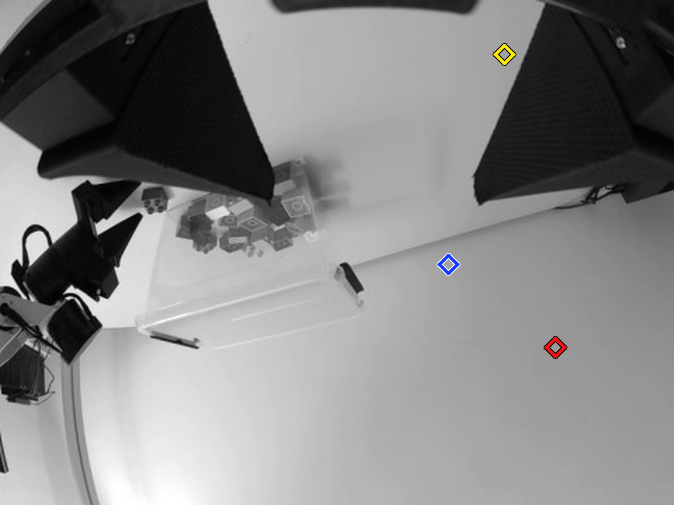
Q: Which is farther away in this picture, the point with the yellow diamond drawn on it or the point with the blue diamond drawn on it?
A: the point with the blue diamond drawn on it
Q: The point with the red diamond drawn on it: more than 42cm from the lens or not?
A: yes
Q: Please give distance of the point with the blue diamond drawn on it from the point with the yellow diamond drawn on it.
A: approximately 48.8cm
